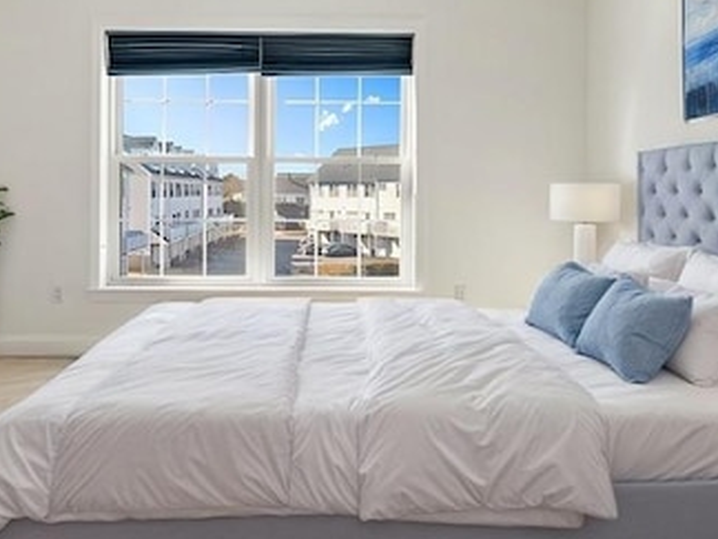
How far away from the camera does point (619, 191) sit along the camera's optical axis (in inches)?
147

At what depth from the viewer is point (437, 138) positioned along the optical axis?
168 inches

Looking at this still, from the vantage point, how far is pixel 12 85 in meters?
4.05

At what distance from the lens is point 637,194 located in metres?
3.58

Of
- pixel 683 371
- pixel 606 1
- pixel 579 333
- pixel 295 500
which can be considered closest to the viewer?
pixel 295 500

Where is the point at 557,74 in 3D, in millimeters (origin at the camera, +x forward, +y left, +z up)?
(4247, -1302, 1300)

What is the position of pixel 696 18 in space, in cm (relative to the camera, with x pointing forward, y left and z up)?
(292, -153, 115)

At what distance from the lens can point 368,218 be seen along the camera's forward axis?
4.53 metres

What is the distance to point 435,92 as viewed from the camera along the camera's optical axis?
4216 millimetres

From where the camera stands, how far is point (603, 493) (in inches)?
71.8

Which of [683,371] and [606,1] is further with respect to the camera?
[606,1]

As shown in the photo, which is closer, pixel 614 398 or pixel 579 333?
pixel 614 398

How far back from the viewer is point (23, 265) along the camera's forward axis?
4.17 metres

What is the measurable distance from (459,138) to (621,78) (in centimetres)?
103

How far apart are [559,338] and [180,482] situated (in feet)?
5.27

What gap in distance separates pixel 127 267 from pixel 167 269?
10.8 inches

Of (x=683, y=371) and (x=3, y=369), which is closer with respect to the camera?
(x=683, y=371)

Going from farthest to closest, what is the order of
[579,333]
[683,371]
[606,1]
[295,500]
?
[606,1]
[579,333]
[683,371]
[295,500]

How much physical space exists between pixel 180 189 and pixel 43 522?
2976mm

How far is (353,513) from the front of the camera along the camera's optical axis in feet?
5.92

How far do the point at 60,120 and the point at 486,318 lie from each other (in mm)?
3006

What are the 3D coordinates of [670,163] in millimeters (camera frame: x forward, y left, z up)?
(3174, -1493, 526)

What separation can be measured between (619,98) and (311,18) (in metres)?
1.95
